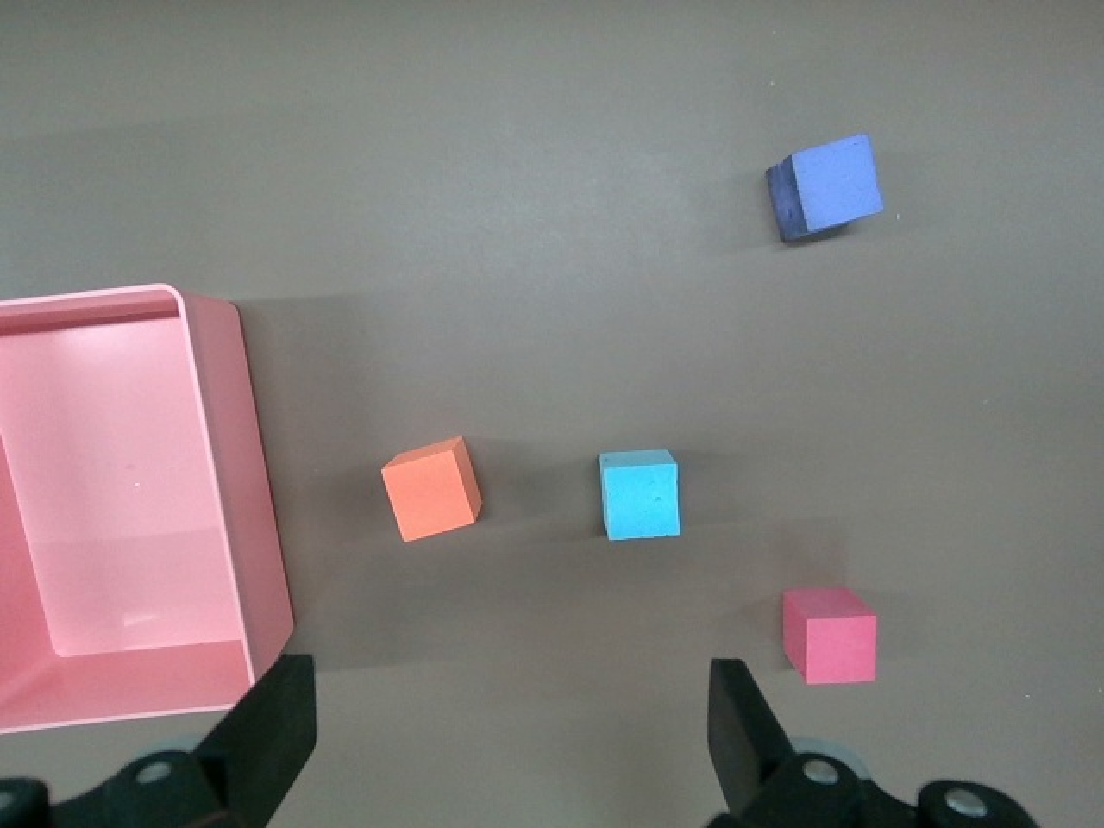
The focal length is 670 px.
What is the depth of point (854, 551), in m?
0.599
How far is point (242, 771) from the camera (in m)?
0.116
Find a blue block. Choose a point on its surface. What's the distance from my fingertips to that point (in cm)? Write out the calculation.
Where the fingertips would meet: pixel (515, 674), depth ≈ 16.4 cm
Blue block: pixel (639, 478), depth ≈ 52.1 cm
Forward = object depth − fingertip depth = 52.1 − 16.4 = 35.7 cm
Right of the fingertips ≈ 7.4 cm
Down from the fingertips ≈ -1.8 cm
Total distance = √(forward² + right² + down²) = √(35.7² + 7.4² + (-1.8)²) = 36.5 cm
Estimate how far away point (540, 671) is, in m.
0.617
